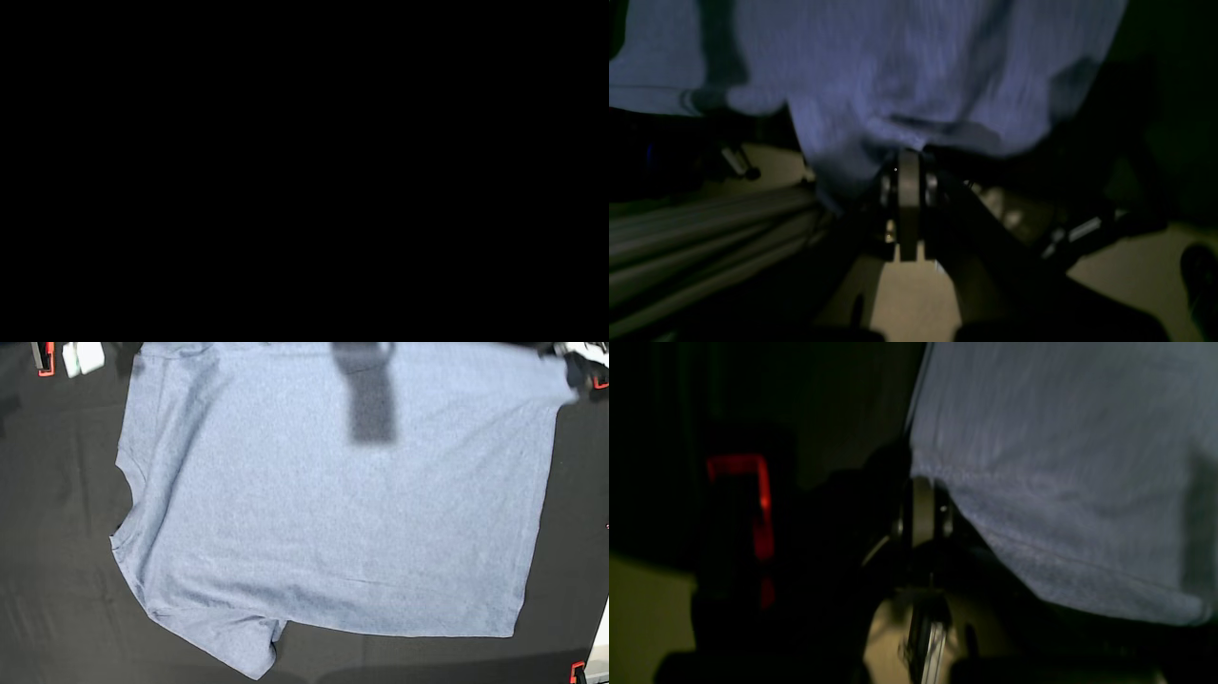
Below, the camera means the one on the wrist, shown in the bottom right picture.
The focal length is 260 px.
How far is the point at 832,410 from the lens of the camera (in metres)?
0.160

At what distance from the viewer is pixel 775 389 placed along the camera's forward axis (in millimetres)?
155

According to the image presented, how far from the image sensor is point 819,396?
0.516 ft

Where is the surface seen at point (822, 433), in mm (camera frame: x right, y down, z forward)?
(-60, -51, 162)

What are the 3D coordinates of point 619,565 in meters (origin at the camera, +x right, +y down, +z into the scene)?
(-0.191, 0.032, 0.161)

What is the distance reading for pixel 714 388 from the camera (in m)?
0.154

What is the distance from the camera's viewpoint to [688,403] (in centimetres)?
15.4

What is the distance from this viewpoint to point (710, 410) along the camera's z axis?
0.155 meters

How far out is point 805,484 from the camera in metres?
0.166

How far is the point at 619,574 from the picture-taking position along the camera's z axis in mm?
161

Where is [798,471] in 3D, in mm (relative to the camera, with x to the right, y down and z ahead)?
(-77, -29, 165)

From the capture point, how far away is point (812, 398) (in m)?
0.157
